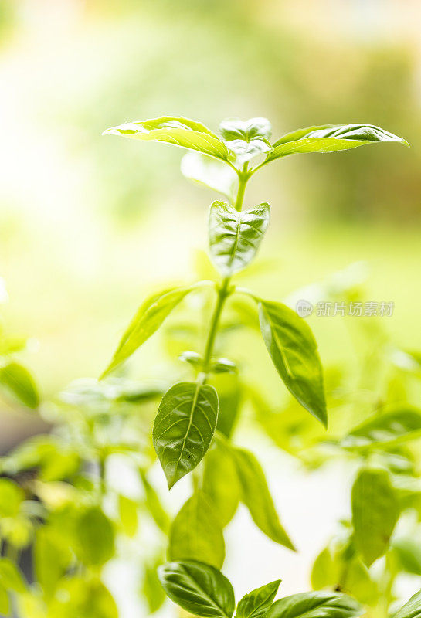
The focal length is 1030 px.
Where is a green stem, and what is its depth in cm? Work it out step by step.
Location: (222, 287)
Edge pixels: (202, 383), (246, 162)
Apparent span = √((246 - 202)² + (383 - 162)²) = 225 px
Physical span ≈ 8.2 cm
Distance from the camera = focal length · physical span / apparent span = 1030 · 8.2 / 225 = 37.5 cm
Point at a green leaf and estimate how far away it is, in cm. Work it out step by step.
Location: (330, 139)
Edge pixels: (273, 145), (407, 142)
Apparent span = √((407 - 273)² + (145 - 142)²) = 134 px
Physical span ≈ 4.5 cm
Distance from the camera = focal length · physical span / apparent span = 1030 · 4.5 / 134 = 34.6 cm
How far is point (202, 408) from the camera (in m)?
0.35
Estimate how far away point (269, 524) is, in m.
0.38
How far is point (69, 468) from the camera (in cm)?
44.0
